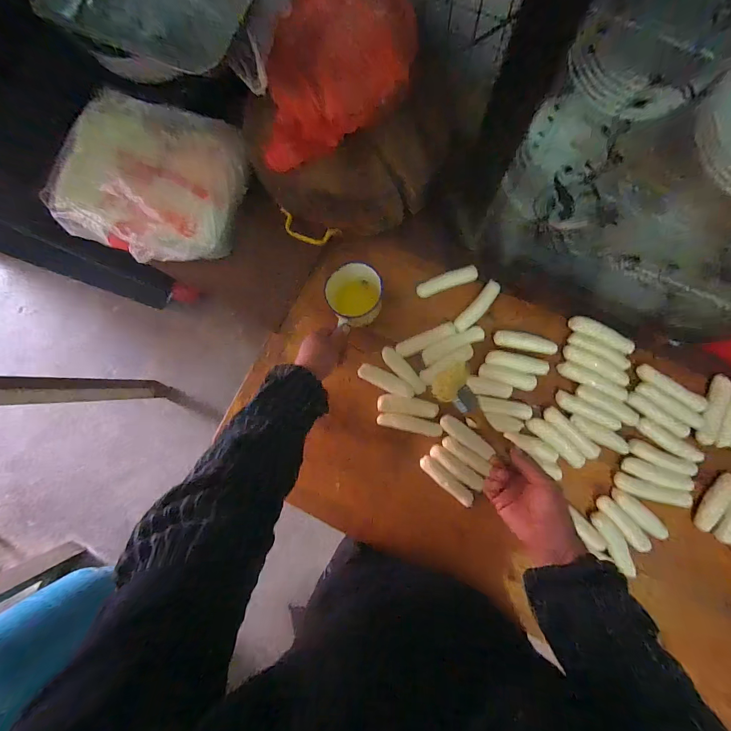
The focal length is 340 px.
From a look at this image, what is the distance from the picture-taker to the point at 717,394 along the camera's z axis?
1.901 feet

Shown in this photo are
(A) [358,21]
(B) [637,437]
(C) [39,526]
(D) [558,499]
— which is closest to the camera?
(D) [558,499]

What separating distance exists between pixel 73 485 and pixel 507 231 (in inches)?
77.55

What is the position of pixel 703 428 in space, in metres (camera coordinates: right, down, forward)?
(0.572, 0.106, 0.580)

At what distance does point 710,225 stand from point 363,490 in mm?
645

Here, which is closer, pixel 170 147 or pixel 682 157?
pixel 682 157

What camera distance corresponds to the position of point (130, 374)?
163.7 cm

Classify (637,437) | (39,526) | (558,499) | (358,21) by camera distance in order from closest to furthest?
(558,499), (358,21), (637,437), (39,526)

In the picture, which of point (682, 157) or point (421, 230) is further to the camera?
point (421, 230)

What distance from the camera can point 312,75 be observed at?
1.720 ft

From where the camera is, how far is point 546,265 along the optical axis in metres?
0.590

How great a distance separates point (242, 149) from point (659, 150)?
2.086 feet

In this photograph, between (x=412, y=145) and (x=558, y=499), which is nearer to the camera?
(x=558, y=499)

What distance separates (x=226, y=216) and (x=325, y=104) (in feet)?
0.814

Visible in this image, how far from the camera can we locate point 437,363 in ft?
2.005

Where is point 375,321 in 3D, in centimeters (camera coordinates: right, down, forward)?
(2.0, -8.4, 64.8)

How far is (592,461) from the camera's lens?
1.935 ft

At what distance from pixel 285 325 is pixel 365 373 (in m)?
0.185

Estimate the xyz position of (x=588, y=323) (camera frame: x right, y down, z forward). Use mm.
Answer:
(393, -74, 604)

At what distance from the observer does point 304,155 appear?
1.859ft

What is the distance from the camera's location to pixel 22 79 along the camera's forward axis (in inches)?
22.36

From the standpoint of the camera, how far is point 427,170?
58.8cm

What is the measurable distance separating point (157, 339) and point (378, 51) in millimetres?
1457
